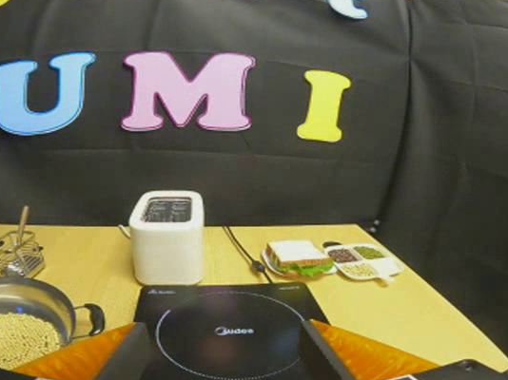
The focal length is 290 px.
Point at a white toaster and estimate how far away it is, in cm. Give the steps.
Location: (168, 213)
Endpoints: (131, 237), (203, 237)
Size in the image = 203 − 131 = 72 px
Real size ≈ 11.8 cm
Depth = focal length × real size ÷ size in the image = 290 × 11.8 ÷ 72 = 47.5 cm
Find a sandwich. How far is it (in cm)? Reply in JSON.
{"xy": [295, 257], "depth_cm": 55.6}
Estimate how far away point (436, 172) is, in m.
0.818
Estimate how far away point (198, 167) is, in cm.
87.2
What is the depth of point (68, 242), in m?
0.705
